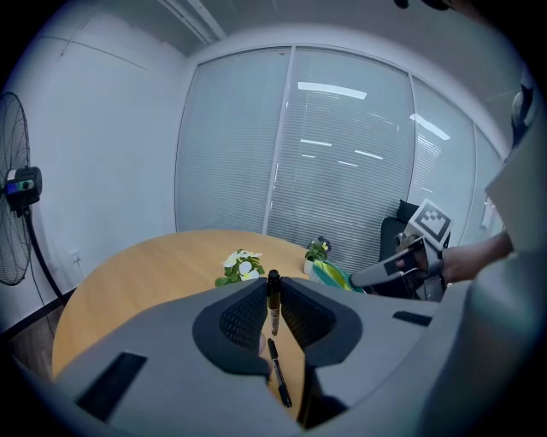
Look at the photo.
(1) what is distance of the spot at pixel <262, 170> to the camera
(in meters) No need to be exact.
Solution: I'd say 0.97 m.
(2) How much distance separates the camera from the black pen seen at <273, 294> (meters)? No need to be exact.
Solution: The black pen seen at <273, 294> sits about 0.10 m away.
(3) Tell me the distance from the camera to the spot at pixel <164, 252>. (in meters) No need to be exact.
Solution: I'd say 0.43 m.
